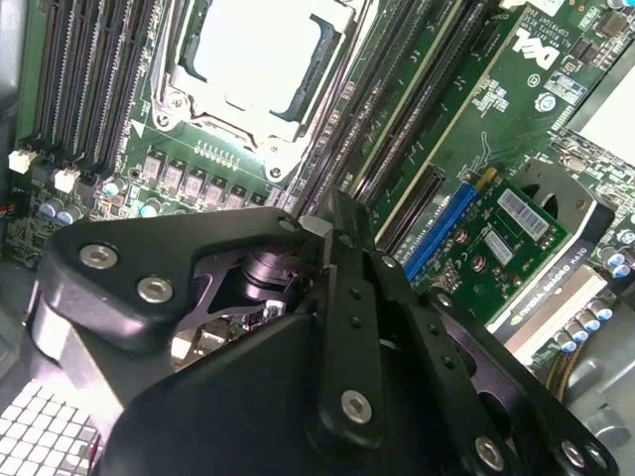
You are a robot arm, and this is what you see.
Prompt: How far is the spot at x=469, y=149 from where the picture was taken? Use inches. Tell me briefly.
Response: About 7 in from the camera.

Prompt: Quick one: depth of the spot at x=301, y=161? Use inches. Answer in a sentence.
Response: I'd say 7 in.

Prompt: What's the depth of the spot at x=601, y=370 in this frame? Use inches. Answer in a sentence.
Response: I'd say 9 in.

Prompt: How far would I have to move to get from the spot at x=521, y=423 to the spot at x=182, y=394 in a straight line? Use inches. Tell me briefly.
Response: Approximately 3 in.

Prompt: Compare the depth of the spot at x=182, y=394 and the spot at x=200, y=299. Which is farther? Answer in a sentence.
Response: The more distant is the spot at x=200, y=299.

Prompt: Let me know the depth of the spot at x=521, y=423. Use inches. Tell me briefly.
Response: 4 in.

